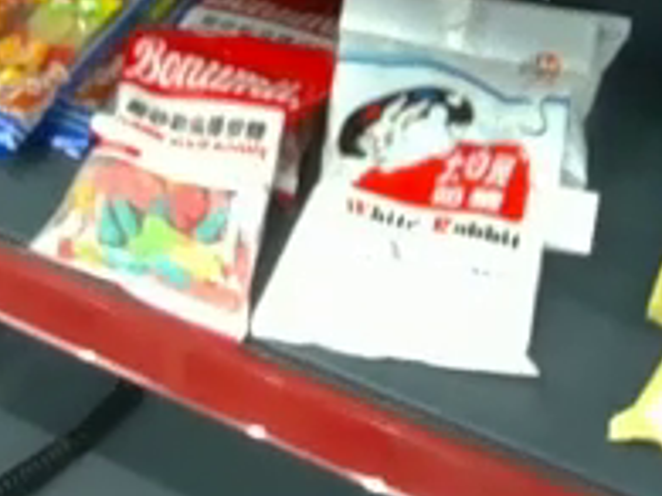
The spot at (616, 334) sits 55.6 cm from the camera.
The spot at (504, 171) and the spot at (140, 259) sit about 18.5 cm from each other.
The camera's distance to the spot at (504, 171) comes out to 55.6 cm.
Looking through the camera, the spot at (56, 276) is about 56.8 cm away.
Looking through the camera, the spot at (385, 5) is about 61.2 cm away.
